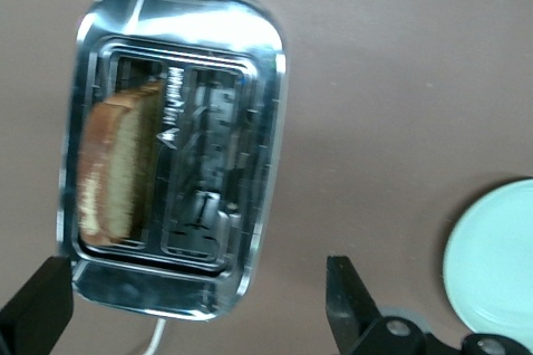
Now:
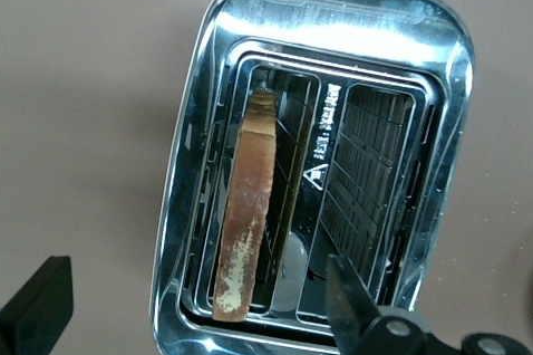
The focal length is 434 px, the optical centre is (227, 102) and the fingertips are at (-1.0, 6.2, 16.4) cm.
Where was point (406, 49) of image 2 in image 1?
[226, 38]
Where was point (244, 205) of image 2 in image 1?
[90, 152]
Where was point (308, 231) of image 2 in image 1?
[164, 181]
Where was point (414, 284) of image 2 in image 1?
[252, 223]
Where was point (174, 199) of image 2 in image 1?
[66, 158]
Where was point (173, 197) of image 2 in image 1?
[66, 156]
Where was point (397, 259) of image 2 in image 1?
[237, 203]
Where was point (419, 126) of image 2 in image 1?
[246, 97]
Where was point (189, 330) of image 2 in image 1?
[83, 260]
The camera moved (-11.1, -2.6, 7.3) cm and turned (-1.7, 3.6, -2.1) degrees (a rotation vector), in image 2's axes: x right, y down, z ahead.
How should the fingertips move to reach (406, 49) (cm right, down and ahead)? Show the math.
Match in image 1: (226, 38)
Lens distortion: small
Corrected for the turn = (226, 38) rotated by (1.7, -3.6, 2.1) degrees = (201, 24)
Shift in x = 201 - 406 = -205 px
Pixels from centre = 201 - 227 = -26 px
Depth = (focal length · move right - pixels from centre · move ahead) / shift = (434 · (-11.1) - (-26) · 7.3) / (-205) = (-4817.4 - (-189.8)) / (-205) = -4627.6 / (-205) = 22.6 cm
Right of the camera = (x - centre x) · depth / focal length = (406 - 227) · 22.6 / 434 = 9.3 cm
Down from the camera = (y - centre y) · depth / focal length = (49 - 102) · 22.6 / 434 = -2.8 cm
Offset = (right, down, depth) - fingertips = (9.3, -2.8, 22.6) - (-1.0, 6.2, 16.4) = (10.3, -9.0, 6.2) cm
Would the fingertips close on that exact spot? no
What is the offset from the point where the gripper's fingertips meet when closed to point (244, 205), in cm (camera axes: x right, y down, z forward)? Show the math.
Match in image 1: (90, 152)
Lens distortion: small
Corrected for the turn = (90, 152) rotated by (1.7, -3.6, 2.1) degrees = (58, 134)
Shift in x = 58 - 244 = -186 px
Pixels from centre = 58 - 227 = -169 px
Depth = (focal length · move right - pixels from centre · move ahead) / shift = (434 · (-11.1) - (-169) · 7.3) / (-186) = (-4817.4 - (-1233.7)) / (-186) = -3583.7 / (-186) = 19.3 cm
Right of the camera = (x - centre x) · depth / focal length = (244 - 227) · 19.3 / 434 = 0.8 cm
Down from the camera = (y - centre y) · depth / focal length = (205 - 102) · 19.3 / 434 = 4.6 cm
Offset = (right, down, depth) - fingertips = (0.8, 4.6, 19.3) - (-1.0, 6.2, 16.4) = (1.8, -1.6, 2.9) cm
Would the fingertips close on that exact spot? no
